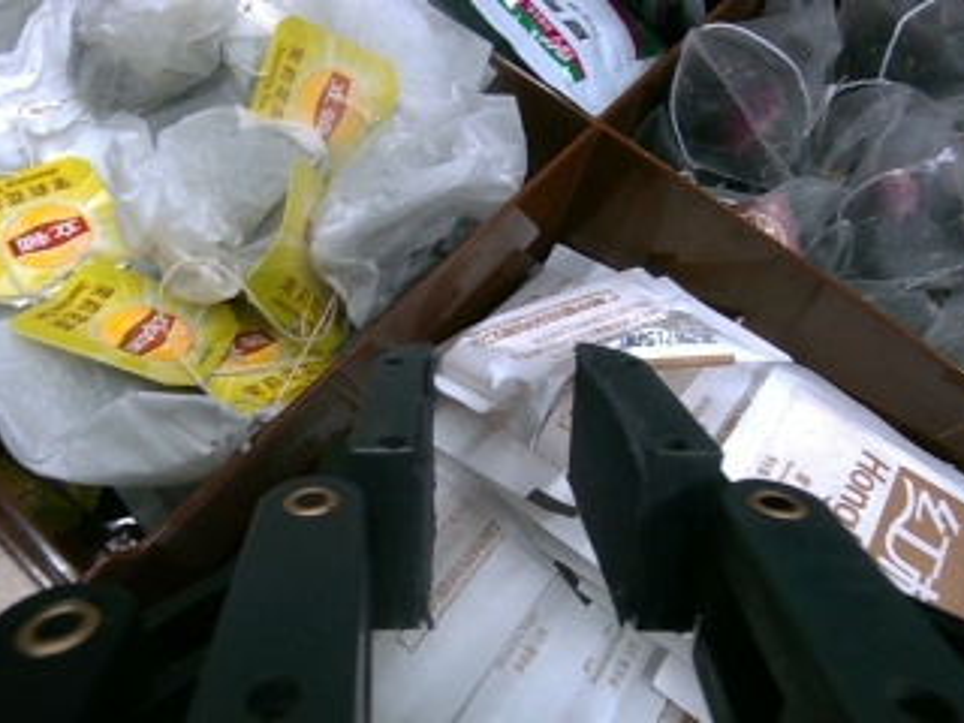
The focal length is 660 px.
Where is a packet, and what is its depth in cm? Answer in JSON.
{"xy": [109, 317], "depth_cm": 11.9}
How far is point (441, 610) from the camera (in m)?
0.124
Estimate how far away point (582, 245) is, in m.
0.166
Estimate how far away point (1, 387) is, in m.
0.101
